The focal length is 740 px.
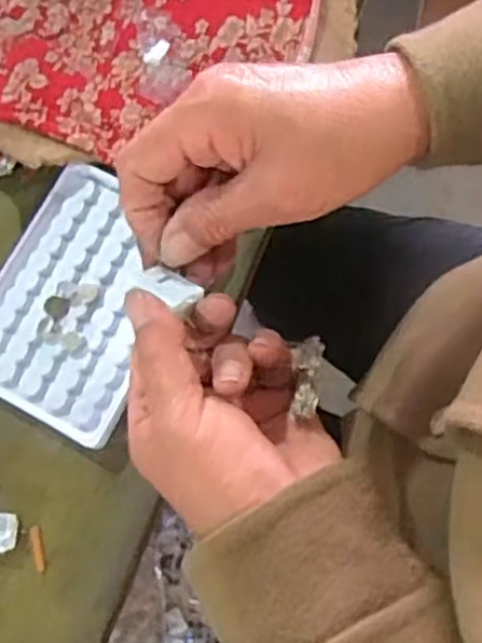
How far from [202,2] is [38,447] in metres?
0.266

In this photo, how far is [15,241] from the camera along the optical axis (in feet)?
1.382

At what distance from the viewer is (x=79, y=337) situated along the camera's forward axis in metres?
0.394

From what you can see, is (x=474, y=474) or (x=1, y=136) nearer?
(x=474, y=474)

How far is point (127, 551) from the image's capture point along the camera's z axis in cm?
38.0

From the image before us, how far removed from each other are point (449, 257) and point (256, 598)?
37.1 cm

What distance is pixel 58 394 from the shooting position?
0.391 m

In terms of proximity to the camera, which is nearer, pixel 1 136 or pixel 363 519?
pixel 363 519

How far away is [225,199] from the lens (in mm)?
287

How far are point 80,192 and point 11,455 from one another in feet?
0.474

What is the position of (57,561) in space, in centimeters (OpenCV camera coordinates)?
(-9.1, 12.0, 38.8)

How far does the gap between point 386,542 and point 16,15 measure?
1.162ft

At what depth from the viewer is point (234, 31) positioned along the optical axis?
41.7 cm

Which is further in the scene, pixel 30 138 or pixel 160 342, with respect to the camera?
pixel 30 138

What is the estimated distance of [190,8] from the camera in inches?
16.82

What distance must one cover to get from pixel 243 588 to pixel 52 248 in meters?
0.221

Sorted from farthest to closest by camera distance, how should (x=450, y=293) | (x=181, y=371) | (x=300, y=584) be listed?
(x=450, y=293) > (x=181, y=371) > (x=300, y=584)

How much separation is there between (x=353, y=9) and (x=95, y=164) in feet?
0.562

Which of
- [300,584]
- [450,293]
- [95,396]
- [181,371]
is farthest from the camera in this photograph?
[450,293]

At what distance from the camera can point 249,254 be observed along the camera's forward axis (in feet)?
1.116

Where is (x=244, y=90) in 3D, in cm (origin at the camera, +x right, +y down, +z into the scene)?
(0.1, -8.5, 27.0)

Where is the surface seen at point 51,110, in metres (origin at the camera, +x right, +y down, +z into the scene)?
(-0.102, -0.115, 0.406)

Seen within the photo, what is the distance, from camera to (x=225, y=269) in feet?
1.111
